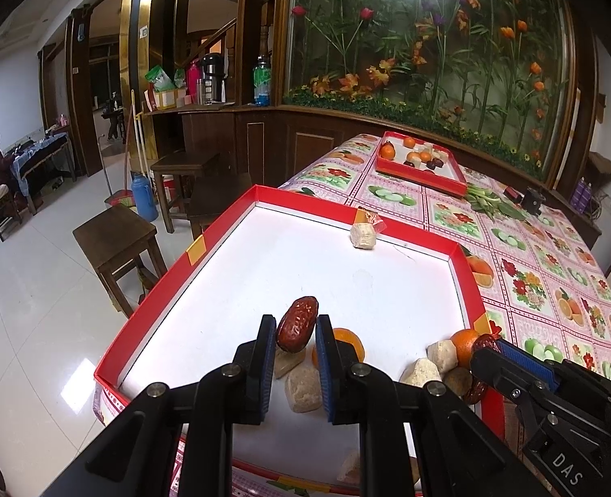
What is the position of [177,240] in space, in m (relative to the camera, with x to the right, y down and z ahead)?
(-0.797, -0.052, 1.422)

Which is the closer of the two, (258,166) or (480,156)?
(480,156)

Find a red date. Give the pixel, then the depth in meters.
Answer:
(297, 324), 0.114 meters

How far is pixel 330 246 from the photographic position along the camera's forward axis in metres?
0.26

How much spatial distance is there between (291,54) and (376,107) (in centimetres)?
59.2

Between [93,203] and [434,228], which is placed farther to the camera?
[93,203]

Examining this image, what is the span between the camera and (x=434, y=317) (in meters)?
0.20

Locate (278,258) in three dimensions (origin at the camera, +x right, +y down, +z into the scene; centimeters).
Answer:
(-2.6, 0.9, 23.9)

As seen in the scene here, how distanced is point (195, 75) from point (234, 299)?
1886 mm

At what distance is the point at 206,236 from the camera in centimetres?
21.4

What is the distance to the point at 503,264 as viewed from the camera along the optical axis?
0.950 feet

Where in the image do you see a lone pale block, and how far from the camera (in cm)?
[362, 235], 25.6 cm

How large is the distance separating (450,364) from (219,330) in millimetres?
174

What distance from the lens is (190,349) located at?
0.500 ft

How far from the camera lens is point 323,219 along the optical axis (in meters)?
0.29

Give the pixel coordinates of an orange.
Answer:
[356,345]

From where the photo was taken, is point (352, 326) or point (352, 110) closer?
point (352, 326)

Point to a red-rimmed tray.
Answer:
(151, 295)

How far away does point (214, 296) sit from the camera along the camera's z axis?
0.19 metres

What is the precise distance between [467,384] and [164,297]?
0.776 ft

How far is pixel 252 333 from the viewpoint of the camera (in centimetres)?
17.2
